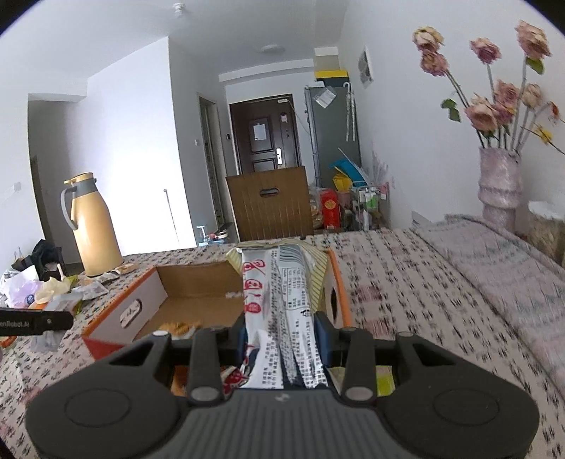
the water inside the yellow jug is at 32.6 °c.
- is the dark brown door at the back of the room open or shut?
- the dark brown door looks shut.
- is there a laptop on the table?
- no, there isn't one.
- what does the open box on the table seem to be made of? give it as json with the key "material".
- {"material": "cardboard"}
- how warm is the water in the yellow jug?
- the water in the yellow jug is at 32.6 °c.
- Give the depth of the spot located at x=279, y=300 relative to the camera. Answer in meters. A rough figure will do. Tell me briefly.
- Around 0.12 meters.
